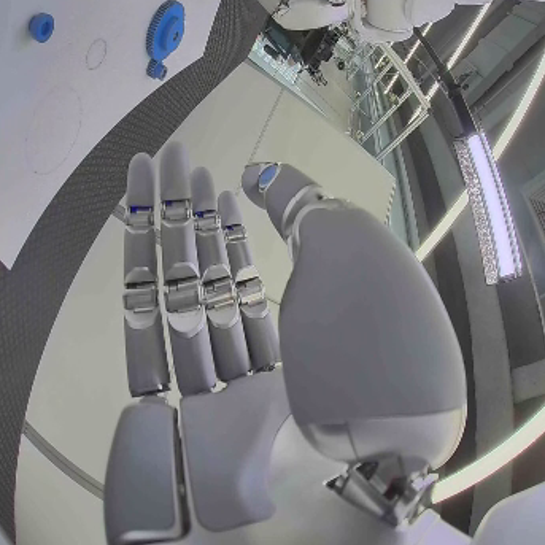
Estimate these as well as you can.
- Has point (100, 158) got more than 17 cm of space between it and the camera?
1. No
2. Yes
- 2.
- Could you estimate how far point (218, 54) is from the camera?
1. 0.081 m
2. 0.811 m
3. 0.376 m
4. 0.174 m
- 3.
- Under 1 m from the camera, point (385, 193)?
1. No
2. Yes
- 1.
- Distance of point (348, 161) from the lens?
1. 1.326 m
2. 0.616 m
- 1.
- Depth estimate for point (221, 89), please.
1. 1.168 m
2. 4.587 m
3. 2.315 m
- 1.
